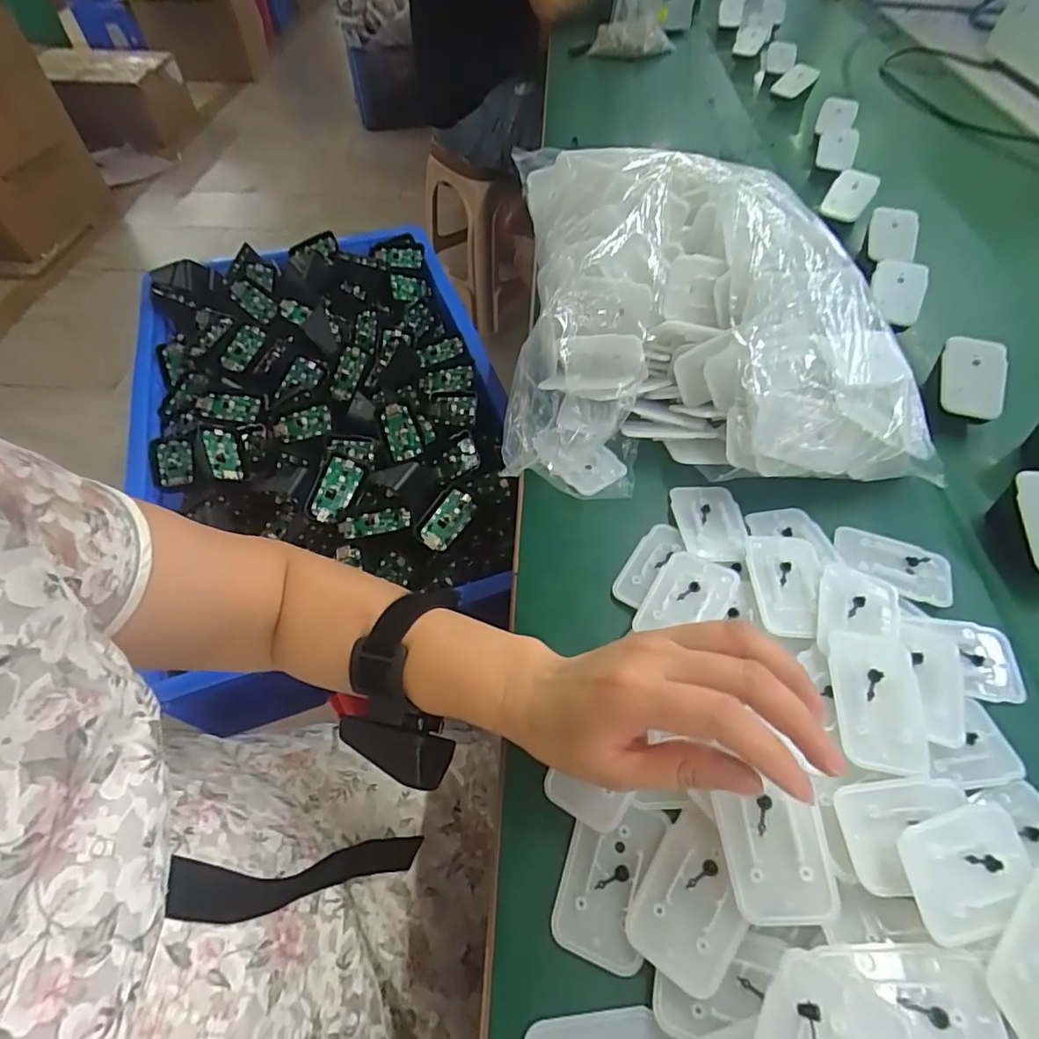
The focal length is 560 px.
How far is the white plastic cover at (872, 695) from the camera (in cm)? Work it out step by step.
Endpoints: (866, 634), (890, 774)
Real size ≈ 7.3 cm
Size in pixels = √((890 - 866)² + (774 - 634)²) = 142 px
Depth = focal length × real size / size in pixels = 560 × 7.3 / 142 = 28.8 cm
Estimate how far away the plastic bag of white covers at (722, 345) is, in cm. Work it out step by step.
Endpoints: (503, 461), (939, 461)
Real size ≈ 33.4 cm
Size in pixels = 939 - 503 = 436 px
Depth = focal length × real size / size in pixels = 560 × 33.4 / 436 = 42.9 cm
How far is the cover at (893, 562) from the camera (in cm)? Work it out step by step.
Endpoints: (833, 543), (952, 587)
Real size ≈ 8.1 cm
Size in pixels = √((952 - 833)² + (587 - 543)²) = 127 px
Depth = focal length × real size / size in pixels = 560 × 8.1 / 127 = 35.7 cm
